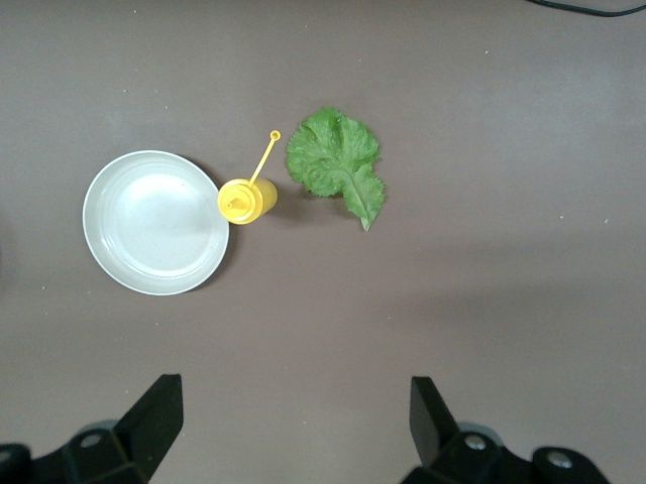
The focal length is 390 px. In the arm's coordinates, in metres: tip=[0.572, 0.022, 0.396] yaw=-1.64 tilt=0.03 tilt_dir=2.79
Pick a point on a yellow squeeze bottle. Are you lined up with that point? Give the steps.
Yellow squeeze bottle: at (243, 199)
Where the gripper would land: (317, 244)
Offset right in the picture ≈ -0.072 m
Offset up in the picture ≈ 0.070 m
Picture right, in the arm's axes = (cos(yaw), sin(yaw)) = (cos(-1.64), sin(-1.64)) = (-0.069, -0.998)
Picture up, in the arm's axes = (-sin(yaw), cos(yaw)) = (0.998, -0.069)
Move = offset right * picture right + offset up * picture up = -0.072 * (-0.069, -0.998) + 0.070 * (0.998, -0.069) = (0.075, 0.067) m
Goal = tip + move = (0.572, 0.022) + (0.075, 0.067) = (0.647, 0.089) m
Distance to move = sqrt(0.075^2 + 0.067^2) = 0.101 m
Lined up (within 0.02 m)? 0.101 >= 0.02, so no
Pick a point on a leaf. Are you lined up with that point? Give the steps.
Leaf: at (333, 150)
Where the gripper would land: (317, 244)
Offset right in the picture ≈ 0.023 m
Offset up in the picture ≈ 0.129 m
Picture right, in the arm's axes = (cos(yaw), sin(yaw)) = (cos(-1.64), sin(-1.64)) = (-0.069, -0.998)
Picture up, in the arm's axes = (-sin(yaw), cos(yaw)) = (0.998, -0.069)
Move = offset right * picture right + offset up * picture up = 0.023 * (-0.069, -0.998) + 0.129 * (0.998, -0.069) = (0.127, -0.032) m
Goal = tip + move = (0.572, 0.022) + (0.127, -0.032) = (0.699, -0.010) m
Distance to move = sqrt(0.127^2 + (-0.032)^2) = 0.131 m
Lined up (within 0.02 m)? 0.131 >= 0.02, so no
